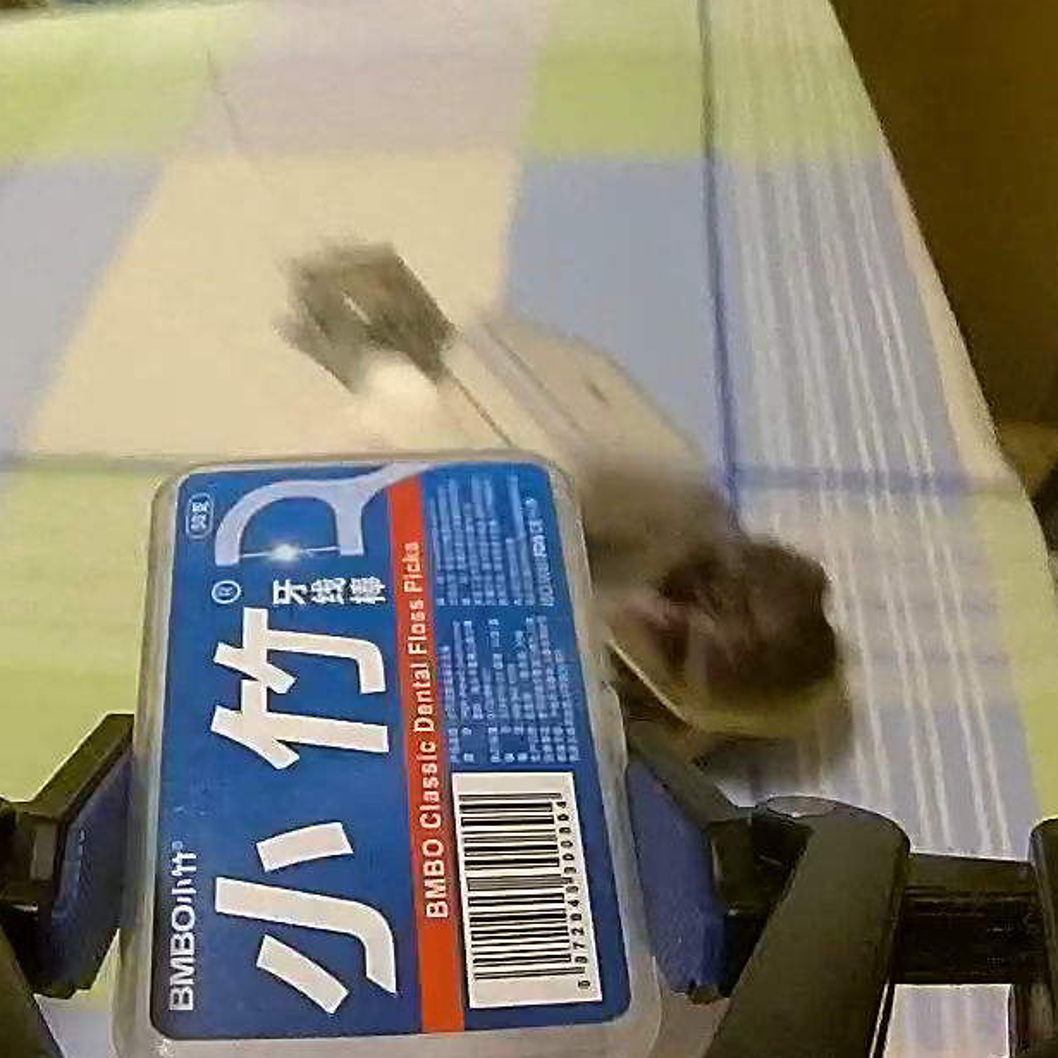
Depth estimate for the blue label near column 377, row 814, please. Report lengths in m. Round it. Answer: 0.12 meters
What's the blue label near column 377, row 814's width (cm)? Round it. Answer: 4 centimeters
